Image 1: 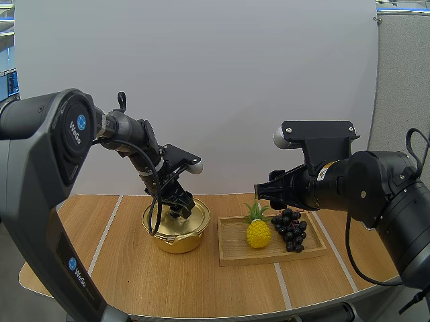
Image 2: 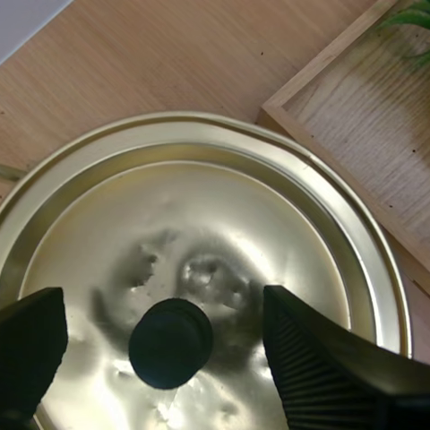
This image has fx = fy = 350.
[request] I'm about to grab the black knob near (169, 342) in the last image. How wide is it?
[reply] 3.1 centimeters
